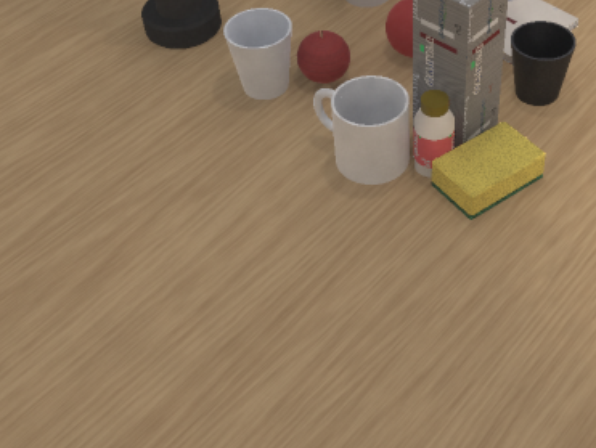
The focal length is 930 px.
Comparing point (x=347, y=411) and the cup located at (x=535, y=73), the more distant object is the cup located at (x=535, y=73).
The bottle located at (x=432, y=130) has a depth from the camera of 38.2 inches.
Between point (x=225, y=374) and point (x=421, y=90), the one closer to the camera is point (x=225, y=374).
The straight-line distance between the cup located at (x=535, y=73) and the bottle located at (x=432, y=130) is 6.5 inches.
From where the picture was taken, point (x=502, y=195) is about 38.5 inches away.
